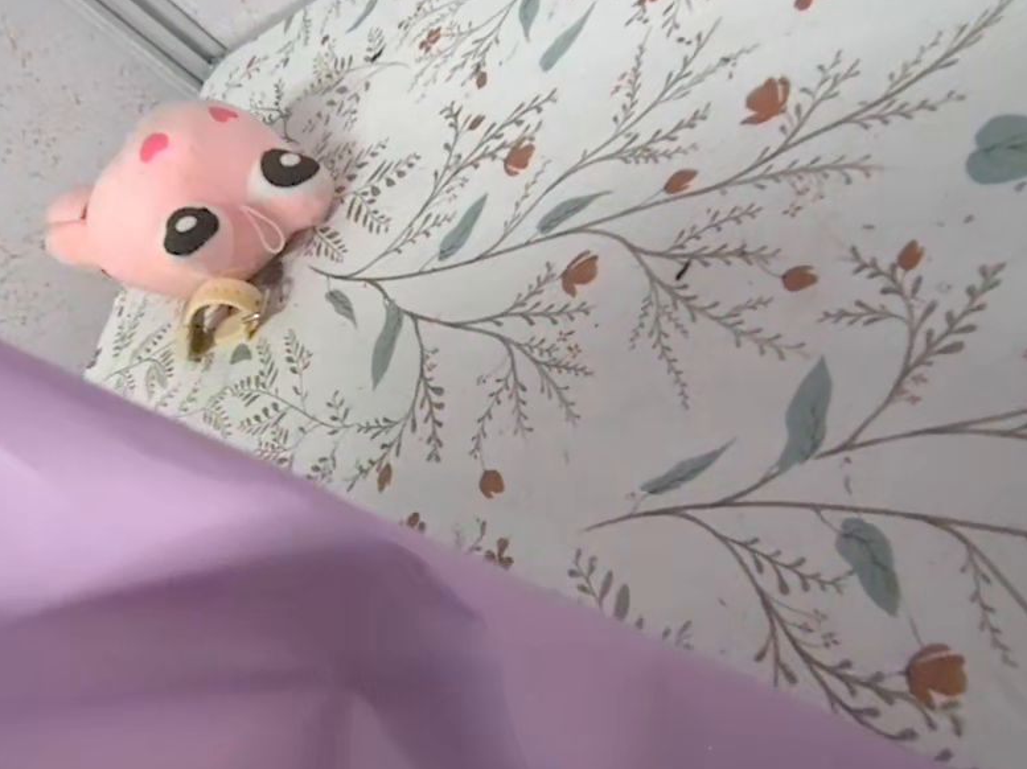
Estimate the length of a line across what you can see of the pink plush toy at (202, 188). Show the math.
True size: about 9.9 cm
Endpoints: (138, 287), (250, 115)
Apparent size = sqrt((250 - 138)^2 + (287 - 115)^2) = 205 px
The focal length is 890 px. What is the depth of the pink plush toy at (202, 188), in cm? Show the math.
Depth = focal length * true size / apparent size = 890 * 9.9 / 205 = 43.0 cm
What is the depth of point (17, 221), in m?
0.677
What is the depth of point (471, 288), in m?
0.347
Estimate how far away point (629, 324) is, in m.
0.280
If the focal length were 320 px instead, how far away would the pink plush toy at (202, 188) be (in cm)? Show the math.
Depth = focal length * true size / apparent size = 320 * 9.9 / 205 = 15.5 cm
